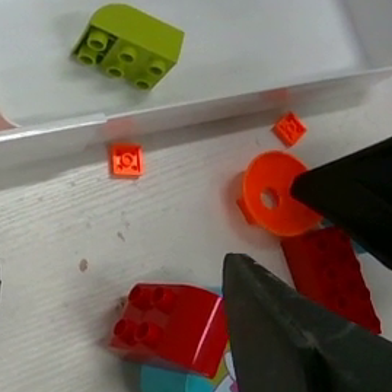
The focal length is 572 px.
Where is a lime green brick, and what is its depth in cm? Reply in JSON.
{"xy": [127, 45], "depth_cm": 27.4}
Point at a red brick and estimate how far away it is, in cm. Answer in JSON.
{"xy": [171, 324], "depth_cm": 22.9}
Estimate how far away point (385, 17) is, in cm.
36.0
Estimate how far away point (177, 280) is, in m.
0.290
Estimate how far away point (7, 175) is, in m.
0.270
